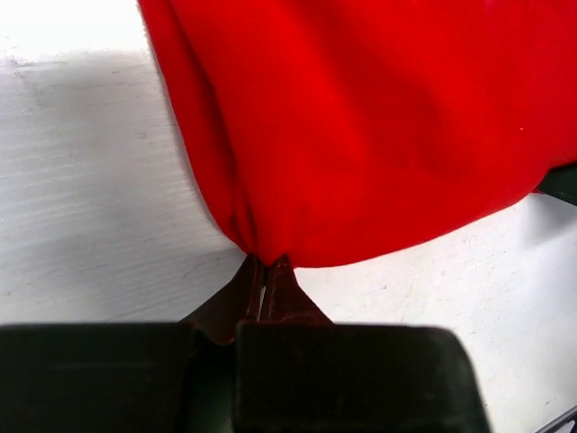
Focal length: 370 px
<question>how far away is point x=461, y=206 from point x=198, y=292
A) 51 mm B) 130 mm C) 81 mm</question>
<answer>B)</answer>
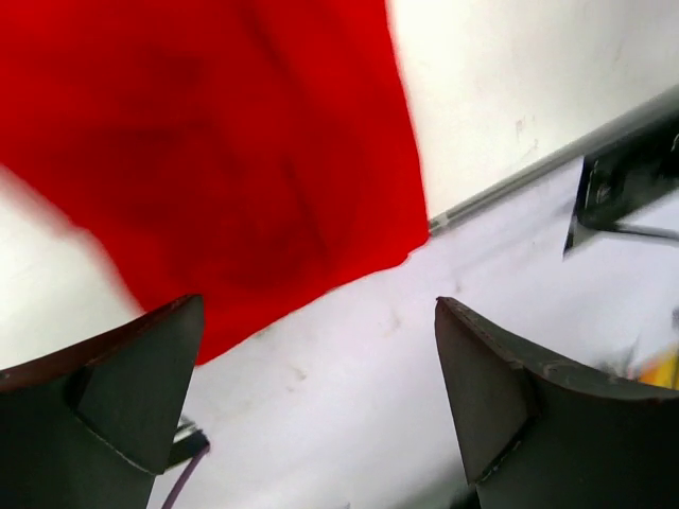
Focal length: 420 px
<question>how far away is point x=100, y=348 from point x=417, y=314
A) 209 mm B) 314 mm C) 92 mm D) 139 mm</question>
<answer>B)</answer>
